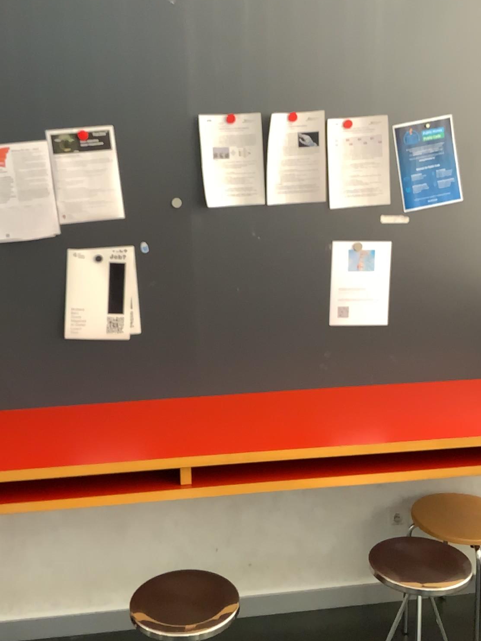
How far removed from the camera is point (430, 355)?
8.24ft

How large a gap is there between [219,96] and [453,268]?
1012mm

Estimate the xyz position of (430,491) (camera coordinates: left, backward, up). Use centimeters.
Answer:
(-72, -269, -65)

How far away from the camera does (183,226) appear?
2.32 meters

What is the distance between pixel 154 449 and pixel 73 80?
1176 millimetres

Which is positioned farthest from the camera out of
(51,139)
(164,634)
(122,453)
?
(51,139)

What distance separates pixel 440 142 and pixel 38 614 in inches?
86.7

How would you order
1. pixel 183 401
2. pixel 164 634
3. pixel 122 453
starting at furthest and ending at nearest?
pixel 183 401 > pixel 122 453 > pixel 164 634

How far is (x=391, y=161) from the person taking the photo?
2.36m

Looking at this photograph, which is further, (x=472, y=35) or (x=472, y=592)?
(x=472, y=592)

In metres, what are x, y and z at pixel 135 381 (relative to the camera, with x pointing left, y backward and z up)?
(0.36, -2.39, -0.21)

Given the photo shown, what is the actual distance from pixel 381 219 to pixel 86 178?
101 centimetres

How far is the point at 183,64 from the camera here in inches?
87.2

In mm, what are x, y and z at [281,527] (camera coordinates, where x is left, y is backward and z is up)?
(-151, -2651, -771)

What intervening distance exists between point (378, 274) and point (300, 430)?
25.5 inches

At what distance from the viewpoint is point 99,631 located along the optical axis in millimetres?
2633

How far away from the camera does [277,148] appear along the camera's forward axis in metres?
2.29

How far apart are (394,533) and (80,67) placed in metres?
2.01

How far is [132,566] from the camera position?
261 centimetres

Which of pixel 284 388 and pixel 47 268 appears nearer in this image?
pixel 47 268

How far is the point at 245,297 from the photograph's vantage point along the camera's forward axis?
7.86 feet

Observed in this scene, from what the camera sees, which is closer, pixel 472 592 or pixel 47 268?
pixel 47 268

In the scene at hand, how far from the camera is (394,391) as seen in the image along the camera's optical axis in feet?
7.93
